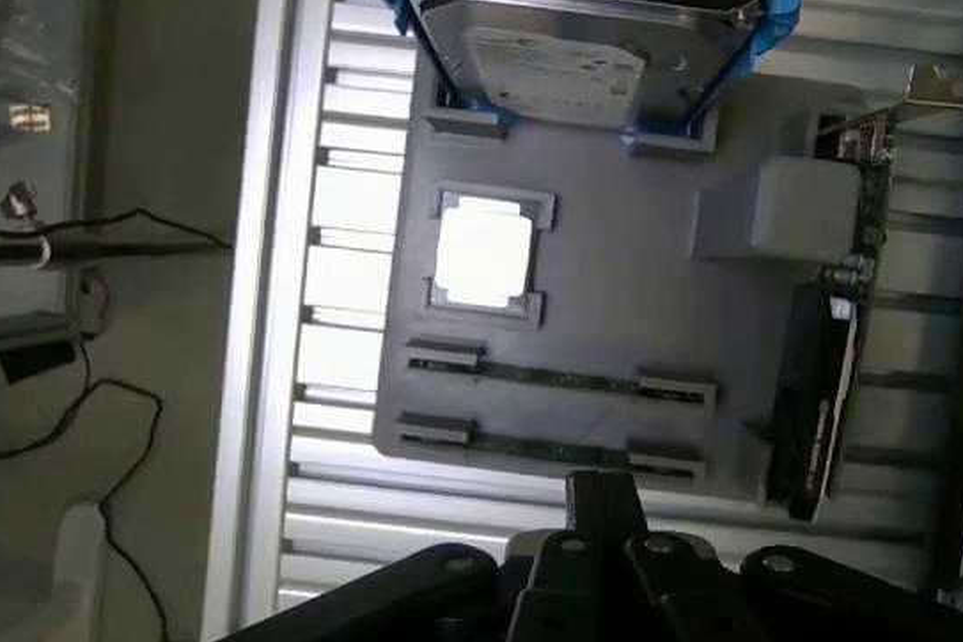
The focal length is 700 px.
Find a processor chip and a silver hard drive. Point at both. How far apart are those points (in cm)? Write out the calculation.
Processor chip: pixel (483, 252), depth ≈ 32.4 cm
Silver hard drive: pixel (573, 46), depth ≈ 21.9 cm
Gap across the image ≈ 7.1 cm
Depth gap = 32.4 - 21.9 = 10.5 cm
Straight-line distance = √(gap across the image² + depth gap²) = √(7.1² + 10.5²) = 12.7 cm
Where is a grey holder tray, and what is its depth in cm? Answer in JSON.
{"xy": [600, 266], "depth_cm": 33.7}
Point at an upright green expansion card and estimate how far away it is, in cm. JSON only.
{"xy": [832, 346], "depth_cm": 26.6}
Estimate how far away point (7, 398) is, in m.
1.190
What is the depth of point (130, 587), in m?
1.207
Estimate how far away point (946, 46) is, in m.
0.334
